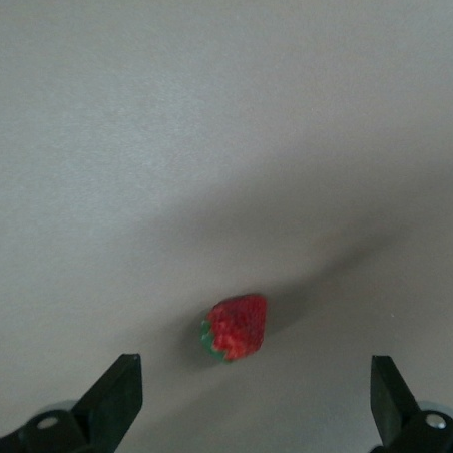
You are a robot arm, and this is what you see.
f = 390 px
how far forward must the claw go to be level with the strawberry at (233, 328)
(in centimetres) No need to be exact. Digits only. Answer: 3
Which way is the strawberry at (233, 328) from the gripper, left or right? Answer: left
